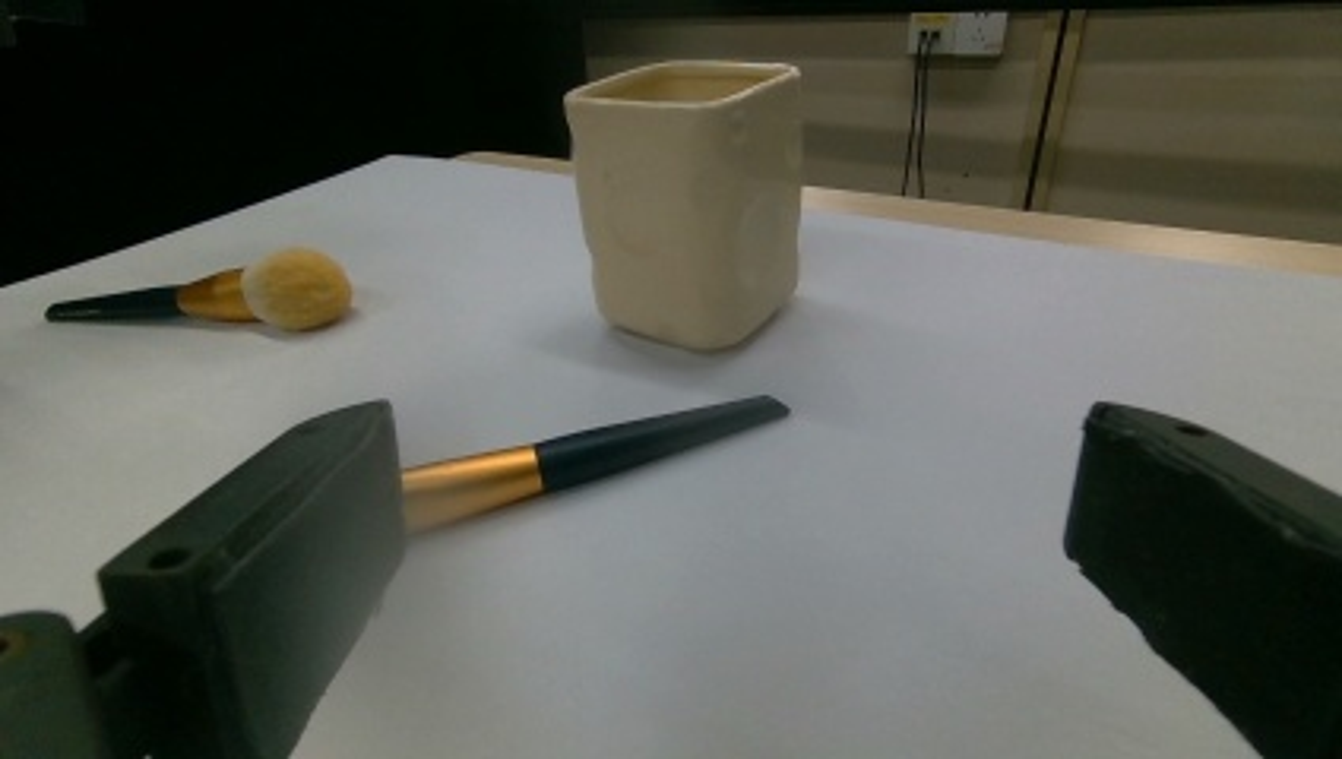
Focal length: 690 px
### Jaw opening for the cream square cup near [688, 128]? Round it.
10 centimeters

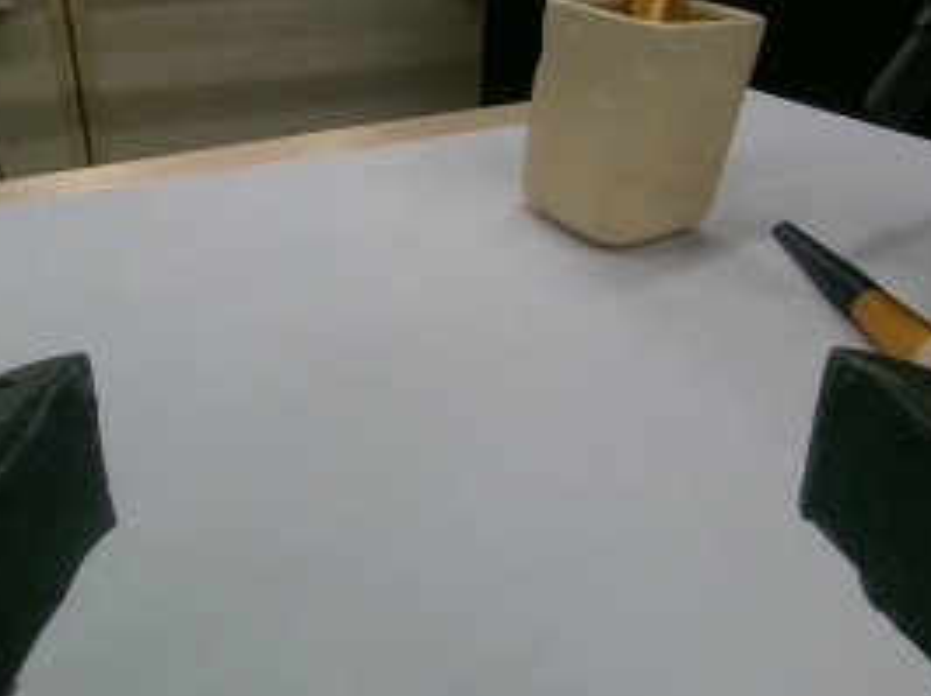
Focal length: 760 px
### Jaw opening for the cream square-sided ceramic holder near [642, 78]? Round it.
10 centimeters

